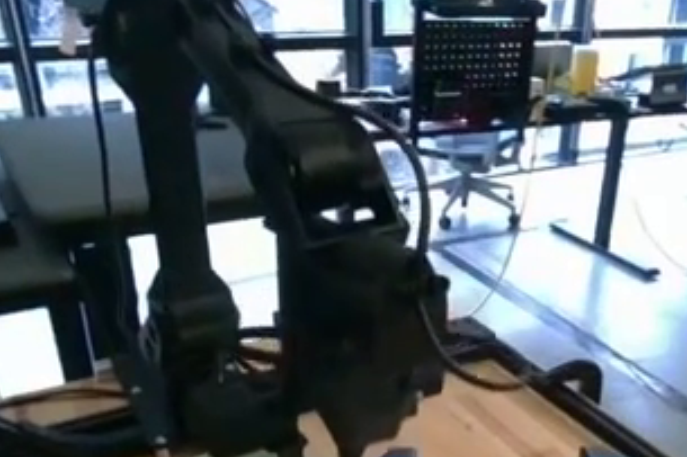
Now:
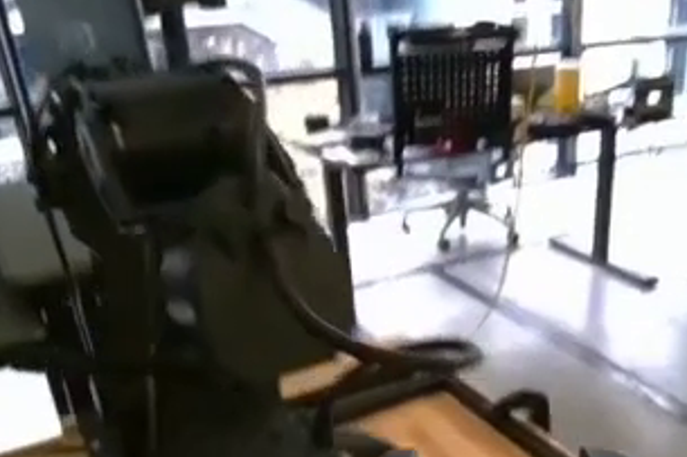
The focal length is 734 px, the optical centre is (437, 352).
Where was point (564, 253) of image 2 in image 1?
[565, 238]
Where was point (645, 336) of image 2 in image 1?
[645, 326]
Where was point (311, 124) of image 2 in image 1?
[324, 90]
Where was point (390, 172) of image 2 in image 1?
[398, 145]
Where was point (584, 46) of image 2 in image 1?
[595, 32]
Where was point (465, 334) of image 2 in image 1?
[467, 313]
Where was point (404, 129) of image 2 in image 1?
[422, 100]
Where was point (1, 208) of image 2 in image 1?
[20, 142]
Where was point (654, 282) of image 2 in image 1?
[655, 273]
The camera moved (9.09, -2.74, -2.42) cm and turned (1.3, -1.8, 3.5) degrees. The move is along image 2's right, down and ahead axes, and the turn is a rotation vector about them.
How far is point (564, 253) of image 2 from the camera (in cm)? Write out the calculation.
Match in image 1: (565, 238)
Lens distortion: small
Without the rotation = (565, 238) rotated by (-1.3, 1.8, -3.5) degrees = (582, 246)
Parallax in x = 582 − 564 = 18 px
Pixels from centre = 582 − 437 = 145 px
Depth = (focal length × move right − pixels from centre × move ahead) ÷ parallax = (734 × 9.09 − 145 × (-2.42)) ÷ 18 = (6672.06 − (-350.9)) ÷ 18 = 7022.96 ÷ 18 = 390.2 cm
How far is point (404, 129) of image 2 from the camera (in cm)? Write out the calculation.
Match in image 1: (422, 100)
Lens distortion: small
Without the rotation = (422, 100) rotated by (-1.3, 1.8, -3.5) degrees = (430, 119)
Parallax in x = 430 − 404 = 26 px
Pixels from centre = 430 − 437 = -7 px
Depth = (focal length × move right − pixels from centre × move ahead) ÷ parallax = (734 × 9.09 − (-7) × (-2.42)) ÷ 26 = (6672.06 − 16.94) ÷ 26 = 6655.12 ÷ 26 = 256.0 cm
